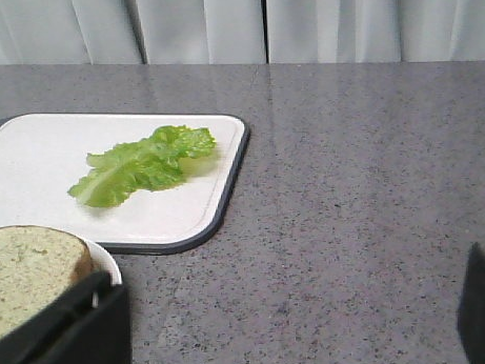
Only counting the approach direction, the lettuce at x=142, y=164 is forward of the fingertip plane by 38.9 centimeters.
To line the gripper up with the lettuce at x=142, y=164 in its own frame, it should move 14.5 centimeters left and 11.4 centimeters down.
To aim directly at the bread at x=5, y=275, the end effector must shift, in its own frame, down.
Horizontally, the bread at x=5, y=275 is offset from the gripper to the left.
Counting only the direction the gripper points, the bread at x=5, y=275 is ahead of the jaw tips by 18.9 centimeters.
